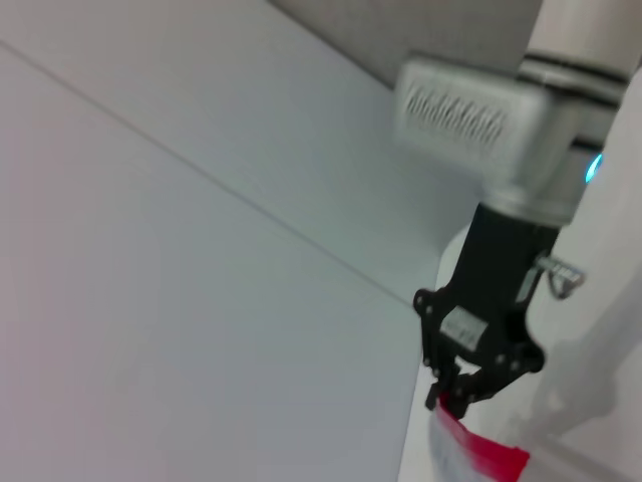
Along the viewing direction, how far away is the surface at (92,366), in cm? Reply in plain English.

I'd say 53.5 centimetres.

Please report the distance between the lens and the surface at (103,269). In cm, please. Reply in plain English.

That's 58.5 centimetres.

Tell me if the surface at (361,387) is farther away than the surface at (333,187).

No.

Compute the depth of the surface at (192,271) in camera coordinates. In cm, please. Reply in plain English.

Estimated at 63.5 centimetres.

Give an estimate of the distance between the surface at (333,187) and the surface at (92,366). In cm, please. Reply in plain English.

The distance is about 37.8 centimetres.

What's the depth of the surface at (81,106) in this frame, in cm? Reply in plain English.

Depth: 66.0 centimetres.

